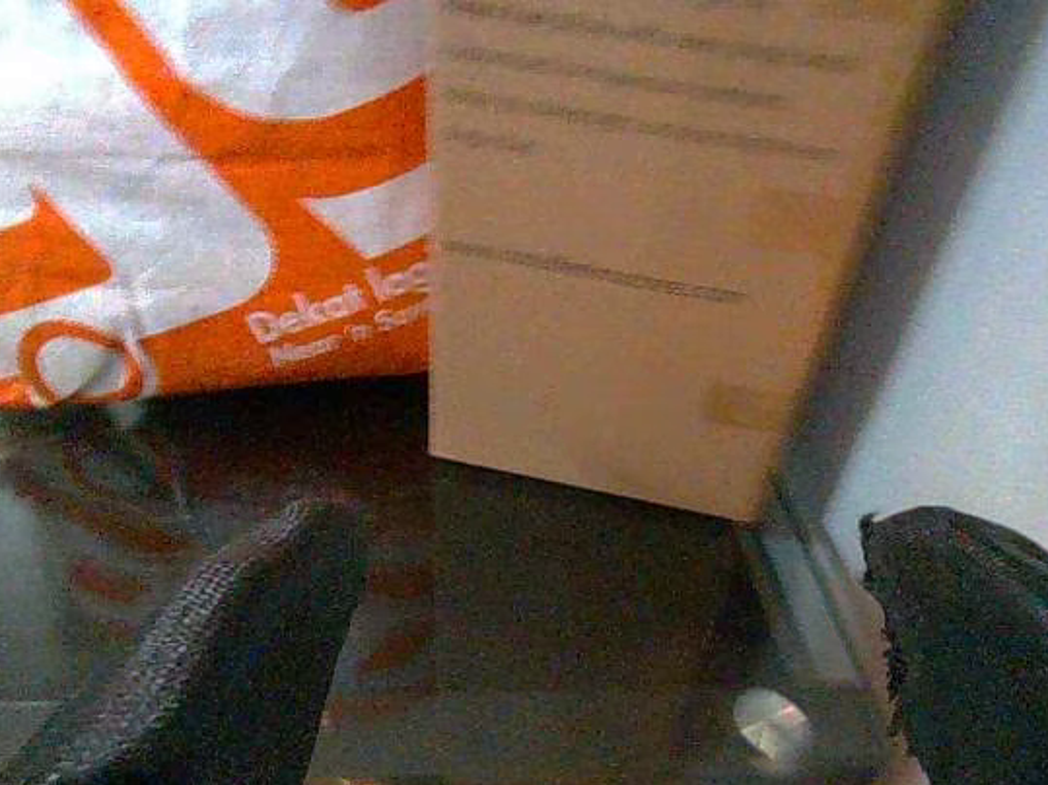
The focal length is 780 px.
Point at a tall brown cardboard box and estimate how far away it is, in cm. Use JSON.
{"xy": [667, 216], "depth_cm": 31.3}
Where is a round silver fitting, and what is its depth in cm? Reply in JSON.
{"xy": [770, 723], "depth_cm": 31.5}
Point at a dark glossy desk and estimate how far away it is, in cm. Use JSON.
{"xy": [520, 640], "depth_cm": 33.5}
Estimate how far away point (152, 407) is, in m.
0.429
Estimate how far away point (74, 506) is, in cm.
37.5
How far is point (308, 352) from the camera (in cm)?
40.0
